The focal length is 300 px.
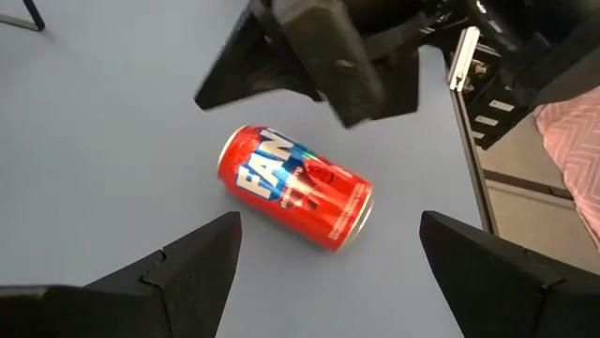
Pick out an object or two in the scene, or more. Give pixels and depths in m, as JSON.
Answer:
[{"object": "red Fanta can", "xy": [295, 188], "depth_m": 0.226}]

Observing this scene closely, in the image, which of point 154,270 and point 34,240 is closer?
point 154,270

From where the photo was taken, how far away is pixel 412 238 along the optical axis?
312 mm

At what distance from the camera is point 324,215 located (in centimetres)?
22.5

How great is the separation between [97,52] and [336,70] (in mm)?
349

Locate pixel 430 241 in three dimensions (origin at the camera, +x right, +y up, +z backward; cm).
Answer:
(4.2, -2.3, -9.9)

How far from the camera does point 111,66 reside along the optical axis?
1.117 feet

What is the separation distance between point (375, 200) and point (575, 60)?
228mm

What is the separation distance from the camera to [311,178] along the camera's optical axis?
0.750 feet

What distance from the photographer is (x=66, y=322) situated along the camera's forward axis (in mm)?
38

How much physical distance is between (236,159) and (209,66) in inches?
8.15

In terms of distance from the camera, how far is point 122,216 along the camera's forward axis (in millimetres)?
254

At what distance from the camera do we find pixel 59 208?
0.245 metres

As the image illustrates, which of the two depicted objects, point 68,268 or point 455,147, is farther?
point 455,147

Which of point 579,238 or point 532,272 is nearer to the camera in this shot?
point 532,272

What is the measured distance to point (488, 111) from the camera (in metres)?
0.657

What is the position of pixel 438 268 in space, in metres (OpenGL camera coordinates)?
(0.043, -0.030, -0.095)

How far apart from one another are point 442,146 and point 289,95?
0.704 feet
